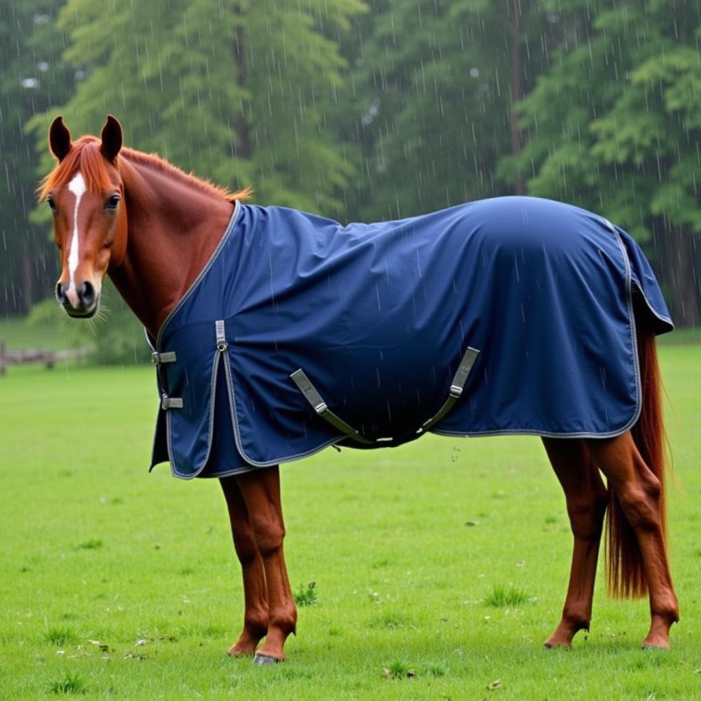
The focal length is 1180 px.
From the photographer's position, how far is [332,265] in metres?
6.20

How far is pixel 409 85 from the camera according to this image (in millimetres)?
54344

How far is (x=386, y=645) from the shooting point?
6410mm

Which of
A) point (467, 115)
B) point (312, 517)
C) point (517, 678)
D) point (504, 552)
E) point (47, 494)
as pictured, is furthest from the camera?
point (467, 115)

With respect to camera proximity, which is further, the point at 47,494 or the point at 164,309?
the point at 47,494

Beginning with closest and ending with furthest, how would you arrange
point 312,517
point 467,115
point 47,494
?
1. point 312,517
2. point 47,494
3. point 467,115

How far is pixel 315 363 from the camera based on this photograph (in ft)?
20.2

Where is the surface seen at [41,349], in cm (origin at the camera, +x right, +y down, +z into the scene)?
(-1257, -4, 4781)

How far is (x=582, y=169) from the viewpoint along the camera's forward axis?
139 feet

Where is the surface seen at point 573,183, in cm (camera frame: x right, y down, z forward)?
(820, -616, 4325)

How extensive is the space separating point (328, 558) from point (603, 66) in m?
38.1

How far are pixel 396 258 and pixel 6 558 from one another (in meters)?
5.19

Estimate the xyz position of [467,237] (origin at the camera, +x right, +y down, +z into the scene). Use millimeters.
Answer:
(620, -598, 6207)

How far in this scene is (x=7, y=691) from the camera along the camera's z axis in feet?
18.5

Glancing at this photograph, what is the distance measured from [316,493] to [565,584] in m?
5.30

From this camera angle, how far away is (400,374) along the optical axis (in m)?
6.14

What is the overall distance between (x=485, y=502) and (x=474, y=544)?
2184mm

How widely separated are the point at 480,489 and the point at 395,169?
138 ft

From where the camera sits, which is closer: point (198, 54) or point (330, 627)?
point (330, 627)

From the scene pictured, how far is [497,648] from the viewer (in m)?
6.20

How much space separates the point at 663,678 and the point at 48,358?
39040 mm

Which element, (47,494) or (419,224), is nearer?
(419,224)

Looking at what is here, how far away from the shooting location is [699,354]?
105ft
